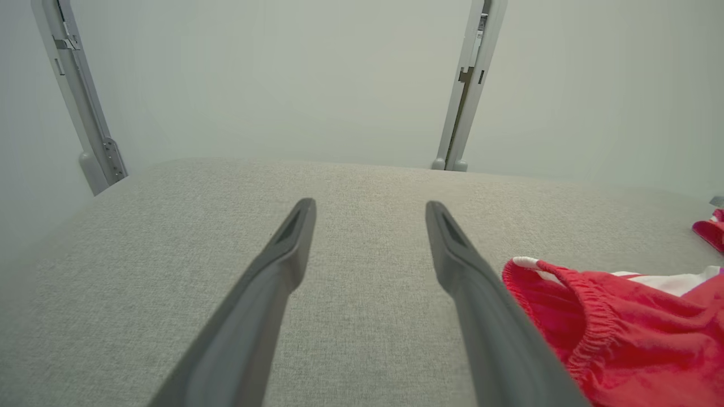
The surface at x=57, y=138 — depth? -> 23.0 inches
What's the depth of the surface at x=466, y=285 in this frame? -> 3.0 inches
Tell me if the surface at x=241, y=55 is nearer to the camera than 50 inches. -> yep
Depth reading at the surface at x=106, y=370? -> 6.6 inches
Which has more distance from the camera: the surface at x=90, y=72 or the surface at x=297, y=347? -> the surface at x=90, y=72
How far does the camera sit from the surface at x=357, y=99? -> 29.9 inches
